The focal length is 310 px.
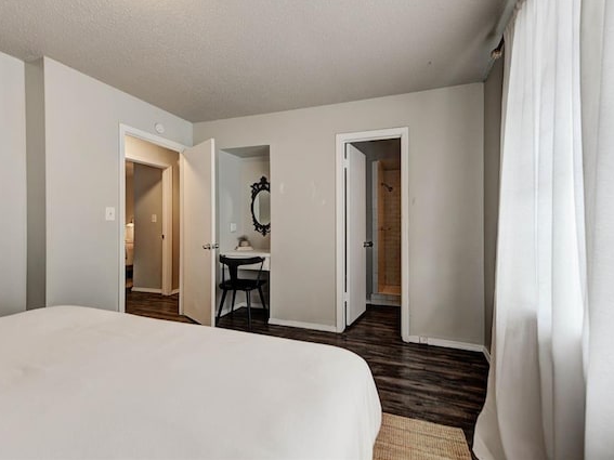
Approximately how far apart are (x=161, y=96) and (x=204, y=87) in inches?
21.3

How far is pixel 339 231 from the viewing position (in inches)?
130

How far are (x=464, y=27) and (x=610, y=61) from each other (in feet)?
4.83

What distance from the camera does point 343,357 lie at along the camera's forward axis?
3.89 feet

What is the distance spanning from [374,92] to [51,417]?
10.3ft

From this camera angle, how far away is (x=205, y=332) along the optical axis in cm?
139

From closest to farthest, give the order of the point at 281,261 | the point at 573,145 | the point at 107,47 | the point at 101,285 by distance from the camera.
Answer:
1. the point at 573,145
2. the point at 107,47
3. the point at 101,285
4. the point at 281,261

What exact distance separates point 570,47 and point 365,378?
146cm

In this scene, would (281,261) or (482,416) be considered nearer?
(482,416)

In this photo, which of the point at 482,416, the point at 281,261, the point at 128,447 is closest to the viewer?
the point at 128,447

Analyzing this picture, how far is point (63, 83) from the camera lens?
8.15 feet

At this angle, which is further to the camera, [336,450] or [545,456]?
[545,456]

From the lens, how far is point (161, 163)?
4.80 metres

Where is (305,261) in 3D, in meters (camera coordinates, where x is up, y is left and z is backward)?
(-0.35, 0.01, -3.48)

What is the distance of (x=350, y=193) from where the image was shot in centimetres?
345

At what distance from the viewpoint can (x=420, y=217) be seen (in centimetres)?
303

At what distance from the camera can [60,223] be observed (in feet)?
8.07

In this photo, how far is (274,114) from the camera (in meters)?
3.57

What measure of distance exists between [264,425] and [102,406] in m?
0.44

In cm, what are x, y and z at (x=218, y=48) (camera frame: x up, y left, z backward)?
(131, 64, -223)

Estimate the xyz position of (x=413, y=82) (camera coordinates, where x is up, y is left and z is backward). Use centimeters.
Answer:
(133, -96, -281)

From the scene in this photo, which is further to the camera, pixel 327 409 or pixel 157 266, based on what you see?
pixel 157 266

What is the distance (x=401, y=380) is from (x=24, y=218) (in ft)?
10.4
